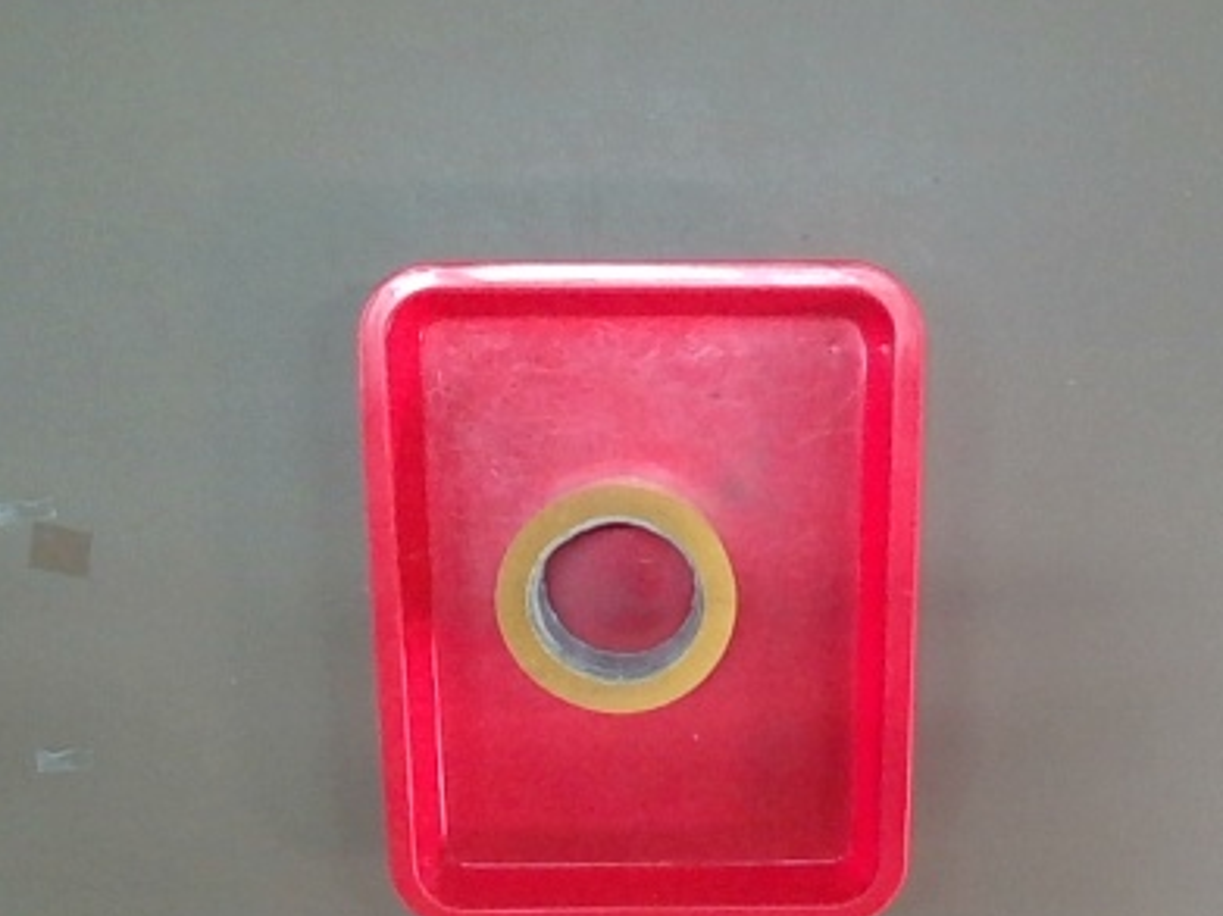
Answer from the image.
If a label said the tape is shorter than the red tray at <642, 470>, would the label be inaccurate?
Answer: no
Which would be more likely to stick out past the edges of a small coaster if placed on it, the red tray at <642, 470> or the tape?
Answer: the red tray
